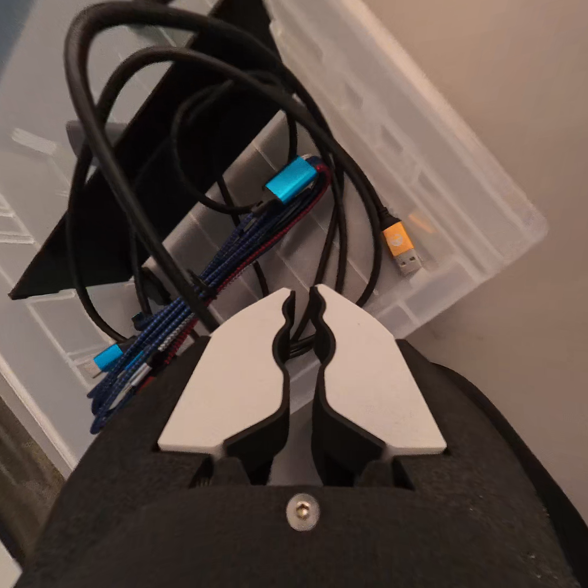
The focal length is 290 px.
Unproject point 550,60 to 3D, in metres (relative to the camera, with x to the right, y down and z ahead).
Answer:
(0.131, -0.119, 0.148)

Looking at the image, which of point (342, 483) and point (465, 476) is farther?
point (342, 483)

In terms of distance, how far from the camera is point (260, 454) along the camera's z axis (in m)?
0.069

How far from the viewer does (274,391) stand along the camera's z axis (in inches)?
2.95

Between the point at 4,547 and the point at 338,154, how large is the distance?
2691 millimetres

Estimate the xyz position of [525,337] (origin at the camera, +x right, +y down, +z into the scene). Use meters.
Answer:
(0.136, 0.026, 0.163)

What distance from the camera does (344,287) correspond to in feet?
0.629

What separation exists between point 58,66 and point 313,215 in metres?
0.239

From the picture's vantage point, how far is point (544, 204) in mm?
154

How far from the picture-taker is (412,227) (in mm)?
177

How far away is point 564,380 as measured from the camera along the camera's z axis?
158mm

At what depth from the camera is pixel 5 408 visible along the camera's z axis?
156.4cm

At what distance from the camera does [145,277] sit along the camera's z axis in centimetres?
23.0

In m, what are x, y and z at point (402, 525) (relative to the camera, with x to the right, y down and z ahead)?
(0.018, 0.038, 0.045)

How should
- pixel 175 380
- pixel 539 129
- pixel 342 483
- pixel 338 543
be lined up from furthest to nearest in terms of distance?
pixel 342 483, pixel 539 129, pixel 175 380, pixel 338 543

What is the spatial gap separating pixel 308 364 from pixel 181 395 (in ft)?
0.443

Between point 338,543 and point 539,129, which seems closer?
point 338,543

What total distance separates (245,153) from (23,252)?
0.156m

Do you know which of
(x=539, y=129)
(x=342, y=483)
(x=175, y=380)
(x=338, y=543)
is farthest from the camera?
(x=342, y=483)

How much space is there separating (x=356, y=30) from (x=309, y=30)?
0.034 meters

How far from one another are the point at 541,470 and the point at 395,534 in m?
0.181

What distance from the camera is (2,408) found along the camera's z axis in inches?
61.89

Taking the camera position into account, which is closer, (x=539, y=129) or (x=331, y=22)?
(x=331, y=22)
